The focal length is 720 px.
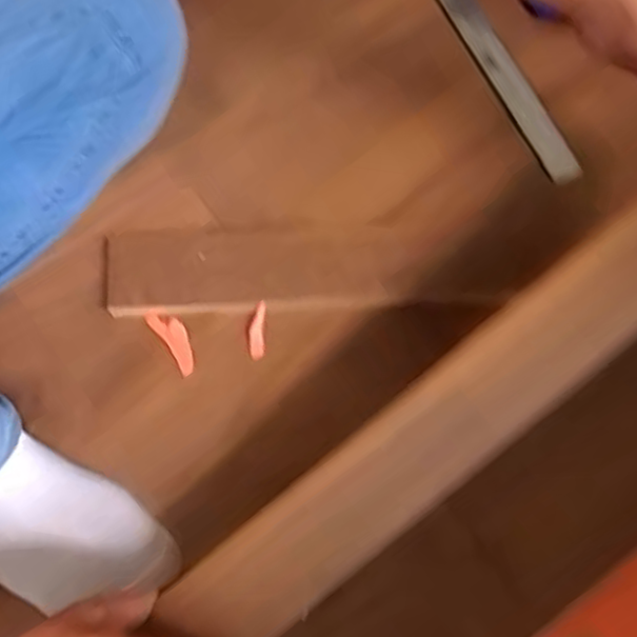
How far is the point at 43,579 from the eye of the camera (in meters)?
0.480

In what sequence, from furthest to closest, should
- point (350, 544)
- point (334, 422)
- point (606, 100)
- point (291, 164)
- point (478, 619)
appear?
point (606, 100) → point (291, 164) → point (334, 422) → point (478, 619) → point (350, 544)

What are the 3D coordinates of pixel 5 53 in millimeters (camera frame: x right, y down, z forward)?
(-215, -181, 482)

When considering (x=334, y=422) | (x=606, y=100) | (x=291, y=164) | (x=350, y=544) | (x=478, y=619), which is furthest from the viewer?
(x=606, y=100)

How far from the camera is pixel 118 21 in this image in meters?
0.513

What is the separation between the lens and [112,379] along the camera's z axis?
58.8 cm

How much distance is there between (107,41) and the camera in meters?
0.510

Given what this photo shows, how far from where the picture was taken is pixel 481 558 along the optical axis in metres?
0.531

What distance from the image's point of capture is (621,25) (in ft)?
1.352

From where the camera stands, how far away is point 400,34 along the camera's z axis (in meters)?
0.703

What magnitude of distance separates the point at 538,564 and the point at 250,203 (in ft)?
1.188

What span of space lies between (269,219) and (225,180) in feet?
0.178

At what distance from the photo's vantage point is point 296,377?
583mm

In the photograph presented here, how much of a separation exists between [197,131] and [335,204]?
14.1cm

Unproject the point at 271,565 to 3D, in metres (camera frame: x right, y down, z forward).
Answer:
(-0.031, 0.153, 0.439)

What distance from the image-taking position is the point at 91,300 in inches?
23.31

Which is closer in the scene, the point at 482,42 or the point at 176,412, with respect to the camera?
the point at 176,412

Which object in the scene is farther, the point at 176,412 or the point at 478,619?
the point at 176,412

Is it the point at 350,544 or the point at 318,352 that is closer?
the point at 350,544

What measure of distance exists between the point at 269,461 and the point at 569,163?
0.356 meters

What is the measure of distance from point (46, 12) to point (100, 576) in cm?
39.2

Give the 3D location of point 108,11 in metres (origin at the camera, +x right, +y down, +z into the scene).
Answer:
(-0.150, -0.216, 0.508)

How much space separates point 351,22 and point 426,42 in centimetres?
7.4
